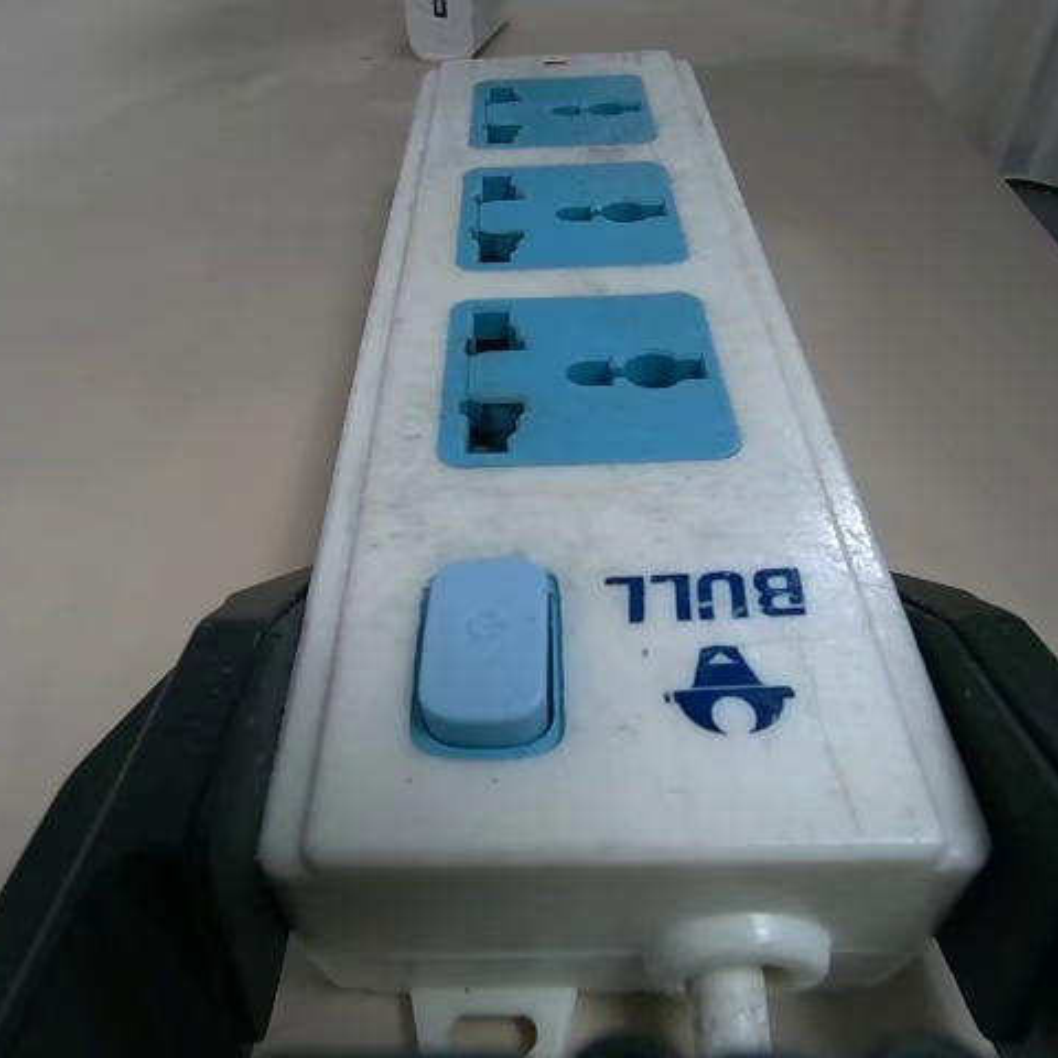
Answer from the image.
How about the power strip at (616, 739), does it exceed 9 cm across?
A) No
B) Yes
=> A
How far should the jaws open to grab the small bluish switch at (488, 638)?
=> 1.0 cm.
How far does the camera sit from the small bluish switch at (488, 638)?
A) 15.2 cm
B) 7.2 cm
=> B
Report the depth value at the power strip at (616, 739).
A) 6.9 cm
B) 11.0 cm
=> A
